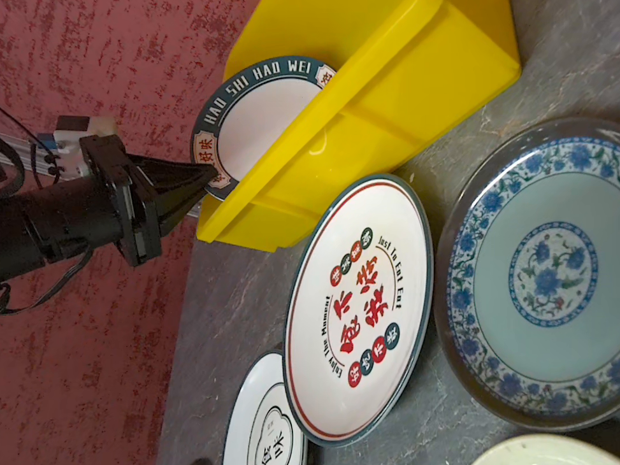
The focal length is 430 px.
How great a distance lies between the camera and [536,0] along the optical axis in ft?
0.879

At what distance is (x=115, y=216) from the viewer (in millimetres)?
419

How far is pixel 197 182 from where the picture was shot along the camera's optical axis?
464mm

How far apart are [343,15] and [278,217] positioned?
233 millimetres

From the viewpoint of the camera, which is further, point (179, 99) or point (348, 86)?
point (179, 99)

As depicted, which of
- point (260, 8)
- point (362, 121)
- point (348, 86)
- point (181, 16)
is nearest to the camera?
point (348, 86)

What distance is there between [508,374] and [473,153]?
0.147 meters

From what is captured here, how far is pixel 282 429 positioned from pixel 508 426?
26.0cm

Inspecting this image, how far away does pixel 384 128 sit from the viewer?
1.016 feet

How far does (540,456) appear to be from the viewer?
17.7 cm

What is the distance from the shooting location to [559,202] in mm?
210

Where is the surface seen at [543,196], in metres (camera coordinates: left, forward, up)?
(-0.132, 0.221, 0.020)

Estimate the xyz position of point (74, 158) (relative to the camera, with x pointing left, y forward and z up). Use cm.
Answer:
(20.0, 45.2, 6.1)

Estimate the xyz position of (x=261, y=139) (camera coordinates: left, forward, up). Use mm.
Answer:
(45, 483, 91)

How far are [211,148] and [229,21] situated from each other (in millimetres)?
222

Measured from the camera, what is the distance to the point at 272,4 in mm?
497

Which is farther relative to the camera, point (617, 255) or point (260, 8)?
point (260, 8)

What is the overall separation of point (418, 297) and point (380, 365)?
0.064 m

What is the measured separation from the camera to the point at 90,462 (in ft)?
2.642

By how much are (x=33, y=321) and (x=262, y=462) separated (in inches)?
22.49

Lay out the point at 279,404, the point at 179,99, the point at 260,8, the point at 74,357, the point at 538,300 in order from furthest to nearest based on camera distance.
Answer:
1. the point at 74,357
2. the point at 179,99
3. the point at 260,8
4. the point at 279,404
5. the point at 538,300

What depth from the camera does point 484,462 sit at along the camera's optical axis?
0.200 meters

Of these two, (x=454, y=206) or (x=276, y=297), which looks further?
(x=276, y=297)
